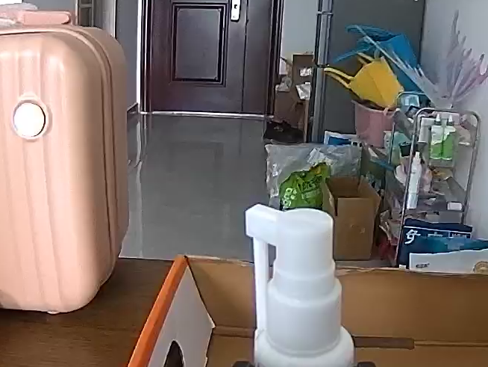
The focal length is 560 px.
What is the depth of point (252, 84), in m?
4.588
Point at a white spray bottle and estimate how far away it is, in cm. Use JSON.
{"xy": [302, 342], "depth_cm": 12.8}
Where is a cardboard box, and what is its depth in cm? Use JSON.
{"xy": [348, 197], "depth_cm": 246.6}
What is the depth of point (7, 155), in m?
0.374
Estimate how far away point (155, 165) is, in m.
3.378
